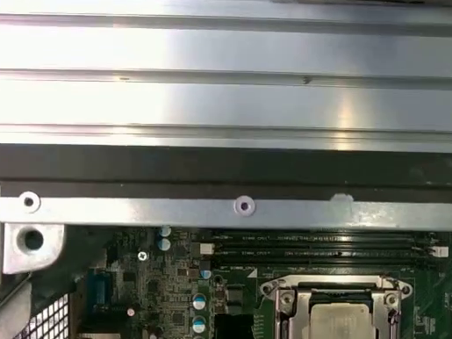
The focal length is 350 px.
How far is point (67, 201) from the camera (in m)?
0.080
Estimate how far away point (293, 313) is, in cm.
22.6
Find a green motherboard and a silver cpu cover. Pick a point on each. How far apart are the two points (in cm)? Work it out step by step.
Green motherboard: pixel (161, 285), depth ≈ 22.9 cm
Silver cpu cover: pixel (345, 316), depth ≈ 22.4 cm
Offset in the image plane ≈ 12.0 cm
Depth offset = 22.9 − 22.4 = 0.5 cm
Distance = √(offset in the image plane² + depth offset²) = √(12.0² + 0.5²) = 12.0 cm
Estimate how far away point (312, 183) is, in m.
0.080
